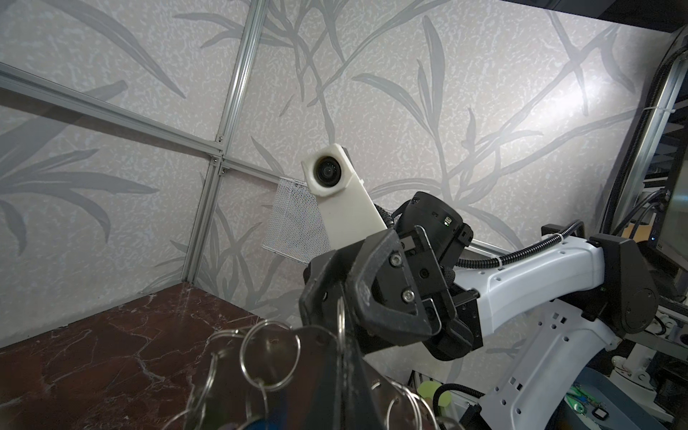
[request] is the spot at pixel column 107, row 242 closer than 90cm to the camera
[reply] yes
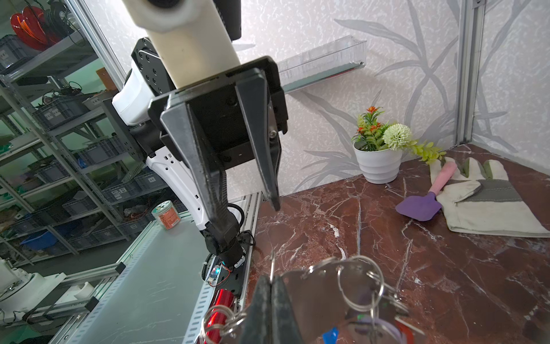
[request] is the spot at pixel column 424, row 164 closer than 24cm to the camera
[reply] no
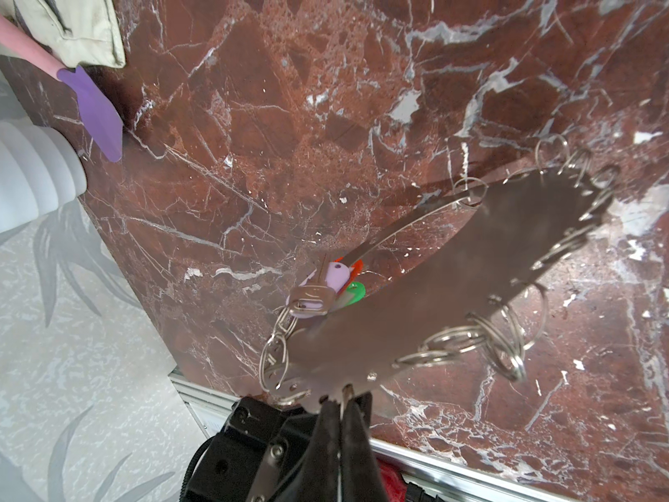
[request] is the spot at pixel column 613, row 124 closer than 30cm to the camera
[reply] yes
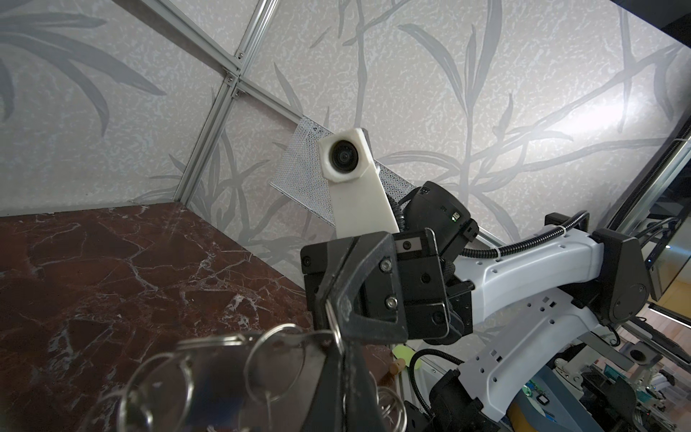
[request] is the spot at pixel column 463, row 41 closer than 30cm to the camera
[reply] no
